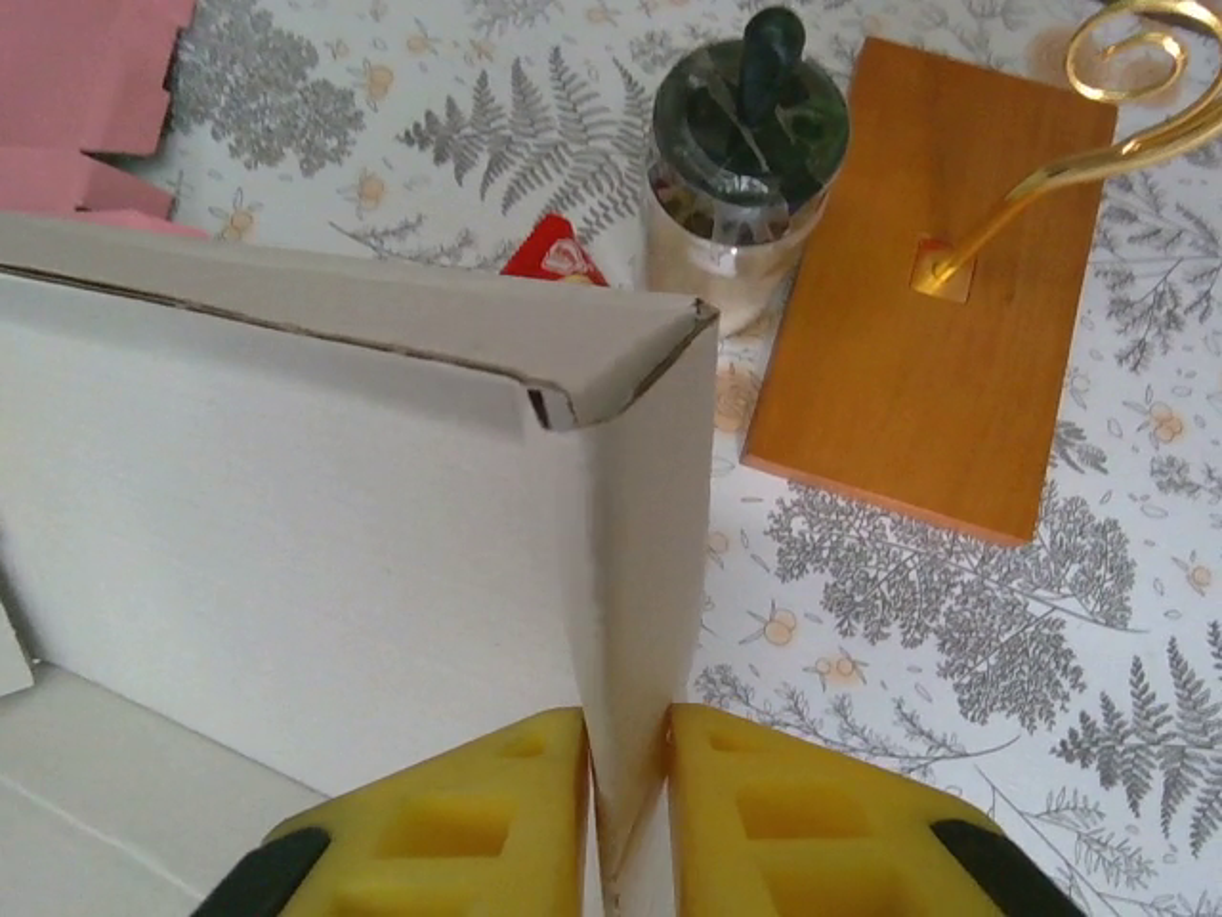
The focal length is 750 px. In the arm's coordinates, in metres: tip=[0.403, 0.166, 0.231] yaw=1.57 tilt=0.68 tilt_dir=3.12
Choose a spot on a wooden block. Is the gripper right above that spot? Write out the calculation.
Wooden block: pixel (936, 365)
Going straight down, the gripper lands at: (626, 742)
Gap right in the image ≈ 0.138 m
Gap up in the image ≈ 0.122 m
Image right, in the arm's axes = (cos(yaw), sin(yaw)) = (cos(1.57), sin(1.57)) = (0.001, 1.000)
Image up, in the arm's axes = (-sin(yaw), cos(yaw)) = (-1.000, 0.001)
Move = gap right × image right + gap up × image up = 0.138 × (0.001, 1.000) + 0.122 × (-1.000, 0.001) = (-0.122, 0.138) m
Goal = tip + move = (0.403, 0.166) + (-0.122, 0.138) = (0.281, 0.304) m
Distance to move = √((-0.122)² + 0.138²) = 0.184 m
Lined up (within 0.02 m)? 0.184 ≥ 0.02, so no
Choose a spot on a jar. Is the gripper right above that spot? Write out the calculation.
Jar: pixel (745, 146)
Going straight down, the gripper lands at: (626, 742)
Gap right in the image ≈ 0.042 m
Gap up in the image ≈ 0.157 m
Image right, in the arm's axes = (cos(yaw), sin(yaw)) = (cos(1.57), sin(1.57)) = (0.001, 1.000)
Image up, in the arm's axes = (-sin(yaw), cos(yaw)) = (-1.000, 0.001)
Move = gap right × image right + gap up × image up = 0.042 × (0.001, 1.000) + 0.157 × (-1.000, 0.001) = (-0.157, 0.042) m
Goal = tip + move = (0.403, 0.166) + (-0.157, 0.042) = (0.246, 0.208) m
Distance to move = √((-0.157)² + 0.042²) = 0.163 m
Lined up (within 0.02 m)? 0.163 ≥ 0.02, so no
